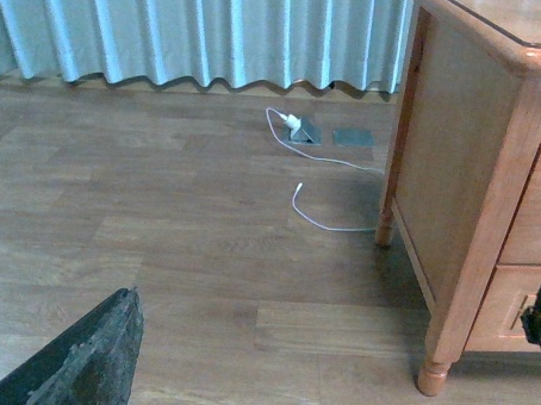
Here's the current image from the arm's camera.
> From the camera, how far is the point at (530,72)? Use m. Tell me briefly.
0.40 meters.
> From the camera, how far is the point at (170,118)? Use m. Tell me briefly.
1.56 meters.
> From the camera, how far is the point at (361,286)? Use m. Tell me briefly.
0.90 meters.
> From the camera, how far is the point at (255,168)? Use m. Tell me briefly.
1.29 meters.
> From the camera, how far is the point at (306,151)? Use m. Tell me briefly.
1.38 meters.
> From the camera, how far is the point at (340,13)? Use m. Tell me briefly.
1.67 meters.
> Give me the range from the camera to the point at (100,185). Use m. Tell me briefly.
It's 1.20 meters away.
